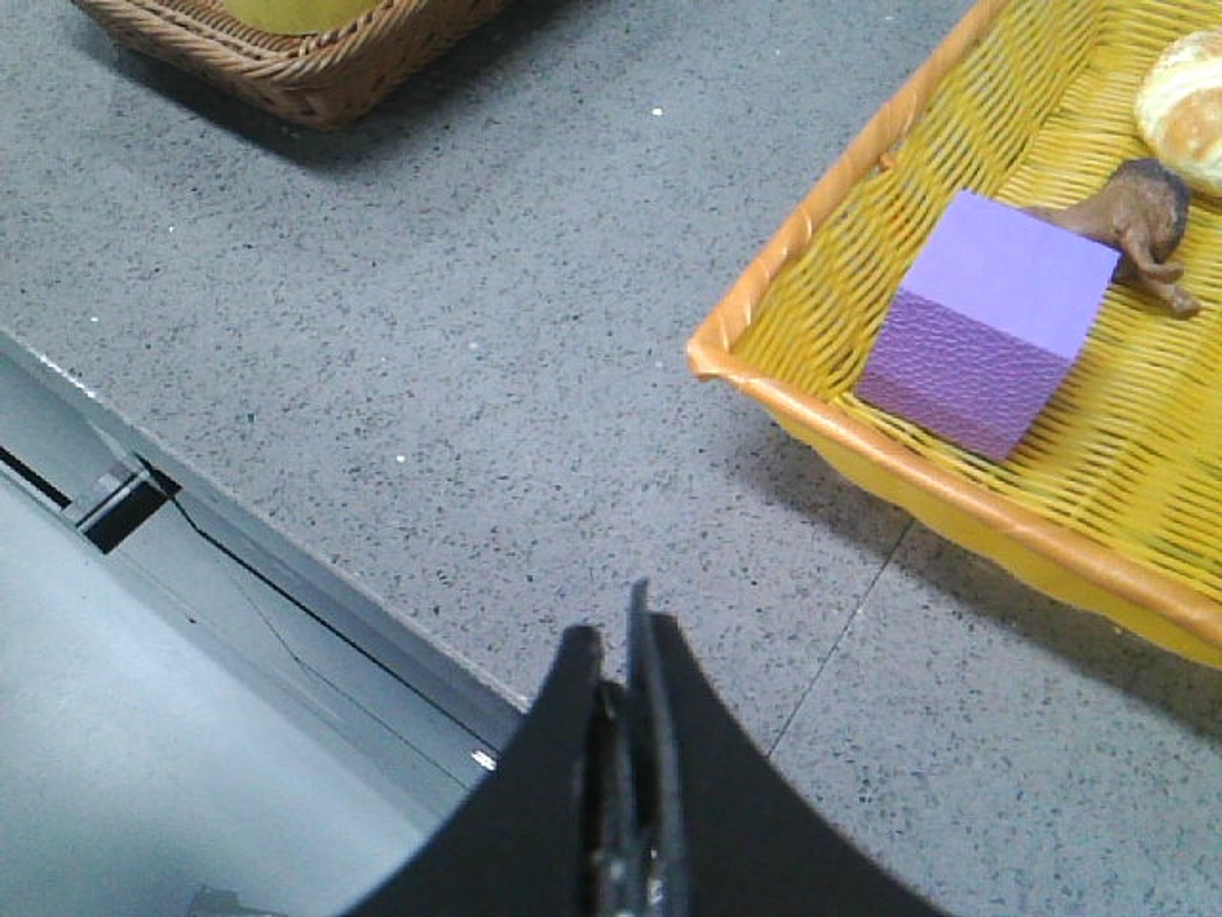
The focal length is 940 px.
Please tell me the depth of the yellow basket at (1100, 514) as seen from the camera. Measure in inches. 13.2 in.
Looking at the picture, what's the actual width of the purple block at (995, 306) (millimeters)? 58 mm.
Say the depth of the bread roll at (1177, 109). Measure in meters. 0.419 m.
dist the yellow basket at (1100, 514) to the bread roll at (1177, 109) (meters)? 0.206 m.
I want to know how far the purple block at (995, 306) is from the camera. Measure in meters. 0.310 m.
